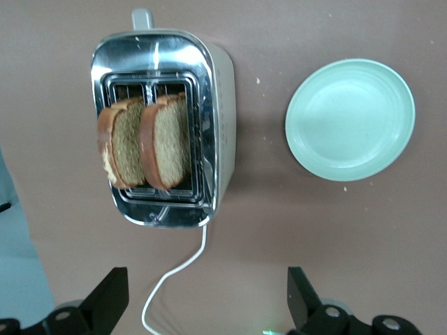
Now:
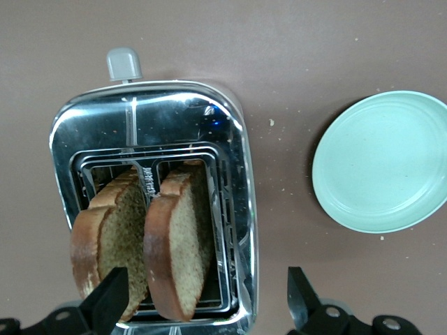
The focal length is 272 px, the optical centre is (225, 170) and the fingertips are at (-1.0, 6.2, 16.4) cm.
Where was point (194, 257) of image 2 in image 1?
[175, 153]
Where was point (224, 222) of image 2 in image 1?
[196, 130]
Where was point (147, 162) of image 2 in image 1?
[149, 83]
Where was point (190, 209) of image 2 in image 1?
[174, 119]
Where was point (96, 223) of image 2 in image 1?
[113, 114]
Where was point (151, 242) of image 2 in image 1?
[143, 126]
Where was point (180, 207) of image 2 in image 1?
[166, 112]
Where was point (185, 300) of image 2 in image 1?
[163, 173]
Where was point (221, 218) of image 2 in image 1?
[194, 126]
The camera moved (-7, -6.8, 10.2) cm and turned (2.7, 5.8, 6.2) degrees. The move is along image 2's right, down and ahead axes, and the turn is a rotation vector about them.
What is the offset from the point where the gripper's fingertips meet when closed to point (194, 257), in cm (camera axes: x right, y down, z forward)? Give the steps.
Same point in image 1: (175, 153)
Lens distortion: small
With the camera's turn undone = (175, 153) rotated by (-2.7, -5.8, -6.2) degrees = (145, 173)
Disparity in y = 173 - 257 = -84 px
Pixels from centre = 173 - 170 = 3 px
Depth = (focal length × move down - pixels from centre × move ahead) / disparity = (272 × (-6.8) - 3 × 10.2) / (-84) = (-1849.6 - 30.6) / (-84) = -1880.2 / (-84) = 22.4 cm
Right of the camera = (x - centre x) × depth / focal length = (194 - 225) × 22.4 / 272 = -2.6 cm
Down from the camera = (y - centre y) × depth / focal length = (257 - 170) × 22.4 / 272 = 7.2 cm
From the fingertips = (right, down, depth) - fingertips = (-2.6, 7.2, 22.4) - (-1.0, 6.2, 16.4) = (-1.6, 1.0, 6.0) cm
Is that point where the fingertips would close? no
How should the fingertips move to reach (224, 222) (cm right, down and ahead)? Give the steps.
Same point in image 1: (196, 130)
Lens distortion: small
With the camera's turn undone = (196, 130) rotated by (-2.7, -5.8, -6.2) degrees = (165, 147)
Disparity in y = 147 - 222 = -75 px
Pixels from centre = 147 - 170 = -23 px
Depth = (focal length × move down - pixels from centre × move ahead) / disparity = (272 × (-6.8) - (-23) × 10.2) / (-75) = (-1849.6 - (-234.6)) / (-75) = -1615 / (-75) = 21.5 cm
Right of the camera = (x - centre x) × depth / focal length = (224 - 225) × 21.5 / 272 = -0.1 cm
Down from the camera = (y - centre y) × depth / focal length = (222 - 170) × 21.5 / 272 = 4.1 cm
From the fingertips = (right, down, depth) - fingertips = (-0.1, 4.1, 21.5) - (-1.0, 6.2, 16.4) = (0.9, -2.1, 5.1) cm
Is that point where the fingertips would close? no
